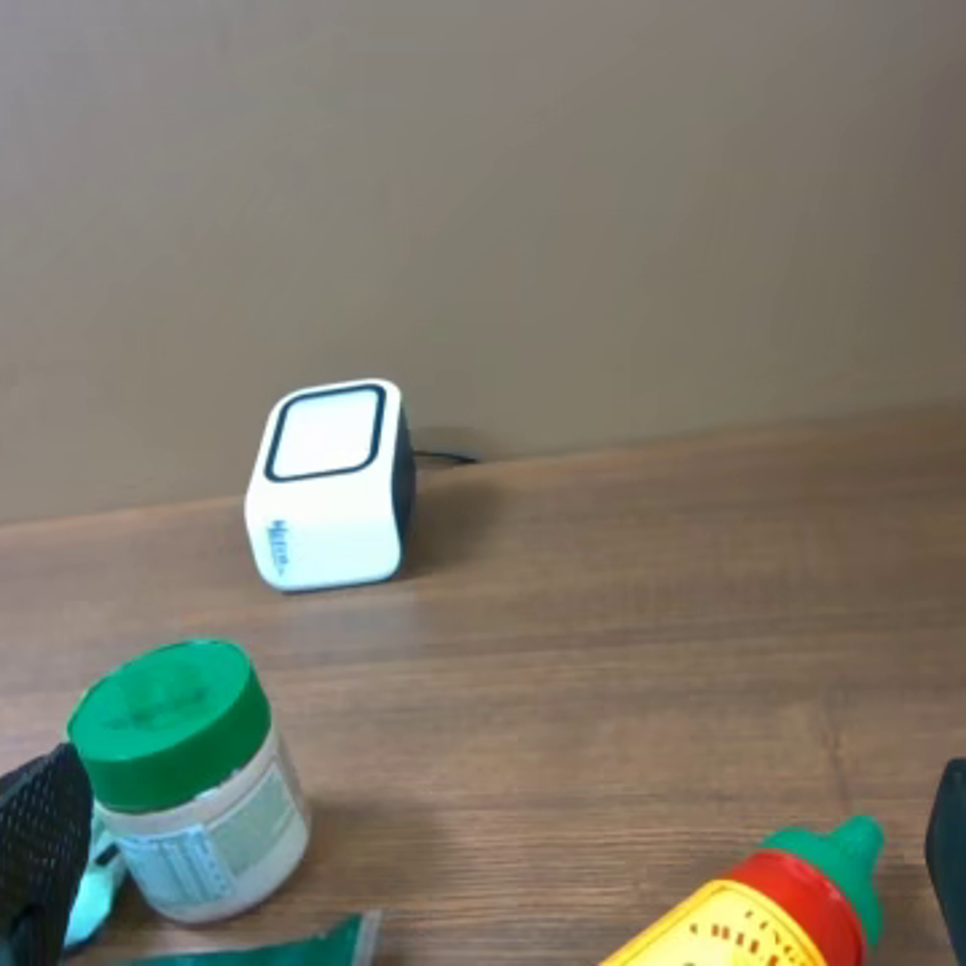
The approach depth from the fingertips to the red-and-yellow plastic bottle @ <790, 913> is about 88mm.
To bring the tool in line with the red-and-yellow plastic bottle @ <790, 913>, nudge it right.
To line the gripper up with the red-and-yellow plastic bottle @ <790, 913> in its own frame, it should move 73mm to the right and 126mm down.
